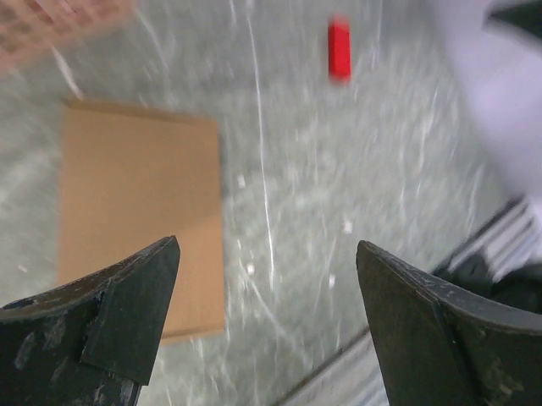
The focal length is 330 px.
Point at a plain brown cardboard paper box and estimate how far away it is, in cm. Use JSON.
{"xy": [140, 182], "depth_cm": 31.3}
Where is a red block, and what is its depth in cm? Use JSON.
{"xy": [340, 25], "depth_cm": 45.9}
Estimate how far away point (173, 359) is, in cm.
30.3
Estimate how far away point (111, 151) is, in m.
0.306
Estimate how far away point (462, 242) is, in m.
0.526
